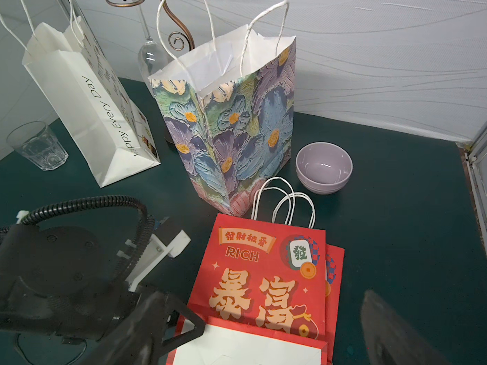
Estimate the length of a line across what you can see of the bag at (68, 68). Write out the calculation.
Real span: about 14.4 cm
Endpoints: (39, 87), (101, 49)
Span in the image = sqrt((101 - 39)^2 + (87 - 49)^2) = 73 px
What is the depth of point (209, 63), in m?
0.38
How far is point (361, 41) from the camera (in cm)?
54.5
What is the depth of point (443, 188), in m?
0.51
